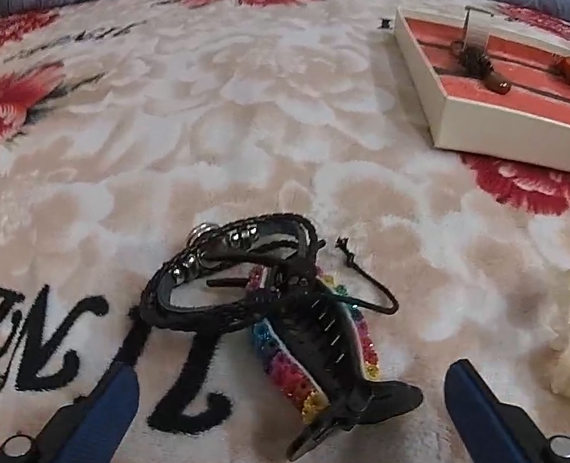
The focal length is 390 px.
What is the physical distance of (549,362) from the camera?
128 mm

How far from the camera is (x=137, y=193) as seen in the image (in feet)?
0.661

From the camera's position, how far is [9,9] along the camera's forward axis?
27.19 inches

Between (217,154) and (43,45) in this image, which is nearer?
(217,154)

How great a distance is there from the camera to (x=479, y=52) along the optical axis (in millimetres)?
304

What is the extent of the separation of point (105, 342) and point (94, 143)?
157mm

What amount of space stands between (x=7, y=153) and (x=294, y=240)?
24.4 centimetres

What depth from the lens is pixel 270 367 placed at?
0.404 feet

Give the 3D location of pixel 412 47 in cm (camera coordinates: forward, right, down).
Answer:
(28.2, 10.3, -15.2)

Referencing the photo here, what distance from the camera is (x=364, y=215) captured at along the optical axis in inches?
7.32

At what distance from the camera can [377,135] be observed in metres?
0.236

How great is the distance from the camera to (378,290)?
0.157 meters

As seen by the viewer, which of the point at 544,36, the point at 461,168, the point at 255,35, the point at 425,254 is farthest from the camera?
the point at 544,36

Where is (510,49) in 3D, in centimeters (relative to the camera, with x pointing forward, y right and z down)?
(36.1, 25.8, -21.5)

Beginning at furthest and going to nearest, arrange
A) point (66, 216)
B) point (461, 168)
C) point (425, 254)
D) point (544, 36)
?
point (544, 36) → point (461, 168) → point (66, 216) → point (425, 254)

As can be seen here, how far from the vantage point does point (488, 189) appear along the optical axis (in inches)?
7.95

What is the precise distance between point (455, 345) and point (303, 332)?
0.208 feet

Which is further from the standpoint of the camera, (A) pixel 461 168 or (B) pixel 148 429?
(A) pixel 461 168

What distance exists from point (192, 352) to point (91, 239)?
0.280 feet

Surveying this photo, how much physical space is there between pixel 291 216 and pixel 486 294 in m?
0.092

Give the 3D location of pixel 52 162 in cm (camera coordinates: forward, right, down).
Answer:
(22.8, -15.7, -5.0)

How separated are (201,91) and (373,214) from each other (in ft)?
0.569

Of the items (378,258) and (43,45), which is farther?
(43,45)
